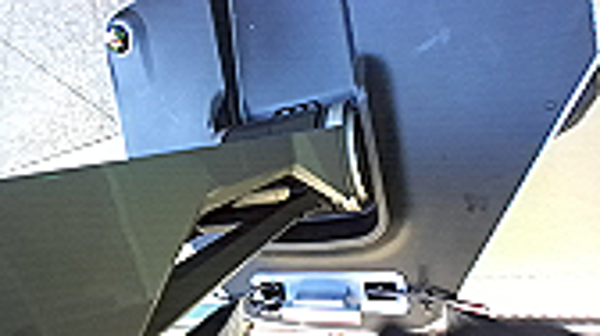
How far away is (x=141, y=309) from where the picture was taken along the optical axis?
11.7 centimetres

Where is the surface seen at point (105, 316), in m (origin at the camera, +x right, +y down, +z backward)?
(-0.064, 0.049, -0.107)

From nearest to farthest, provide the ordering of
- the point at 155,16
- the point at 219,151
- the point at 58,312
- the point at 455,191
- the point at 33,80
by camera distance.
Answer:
the point at 58,312 < the point at 219,151 < the point at 455,191 < the point at 155,16 < the point at 33,80

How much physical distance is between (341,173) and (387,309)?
203 mm

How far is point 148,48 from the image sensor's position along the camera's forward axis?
519 millimetres

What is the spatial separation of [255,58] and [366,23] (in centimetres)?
18.1

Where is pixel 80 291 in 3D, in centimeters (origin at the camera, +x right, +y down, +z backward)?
(-7.0, 3.9, -10.3)

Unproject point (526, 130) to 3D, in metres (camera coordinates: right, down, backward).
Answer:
(0.244, -0.040, -0.345)

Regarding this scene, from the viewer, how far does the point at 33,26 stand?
0.921 meters

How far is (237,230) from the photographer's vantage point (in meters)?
0.206

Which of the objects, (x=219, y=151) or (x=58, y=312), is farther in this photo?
(x=219, y=151)

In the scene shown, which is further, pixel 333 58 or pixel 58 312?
pixel 333 58

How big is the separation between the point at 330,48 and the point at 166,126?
30.5 centimetres

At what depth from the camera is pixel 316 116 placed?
375 mm

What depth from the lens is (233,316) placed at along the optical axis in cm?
10.0

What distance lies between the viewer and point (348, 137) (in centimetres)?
34.9

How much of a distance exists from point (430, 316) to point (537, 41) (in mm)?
320

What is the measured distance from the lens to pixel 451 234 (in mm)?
382

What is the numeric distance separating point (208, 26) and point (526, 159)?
1.479ft

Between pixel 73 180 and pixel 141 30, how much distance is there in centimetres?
49.8

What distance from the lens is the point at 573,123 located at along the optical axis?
1.083 ft

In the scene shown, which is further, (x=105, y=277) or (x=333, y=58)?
(x=333, y=58)

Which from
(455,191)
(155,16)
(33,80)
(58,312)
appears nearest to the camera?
(58,312)
